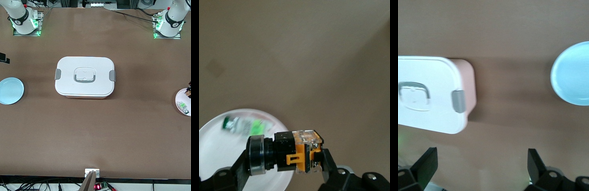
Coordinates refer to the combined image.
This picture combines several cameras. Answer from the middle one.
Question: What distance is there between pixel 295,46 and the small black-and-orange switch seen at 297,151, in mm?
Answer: 246 mm

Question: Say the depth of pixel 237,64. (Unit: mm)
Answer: 297 mm

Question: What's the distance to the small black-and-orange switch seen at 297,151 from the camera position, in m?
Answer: 0.131 m

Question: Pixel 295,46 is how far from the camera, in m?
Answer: 0.325 m

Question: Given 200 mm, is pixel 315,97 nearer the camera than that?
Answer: Nope

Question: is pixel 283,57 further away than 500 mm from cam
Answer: Nope

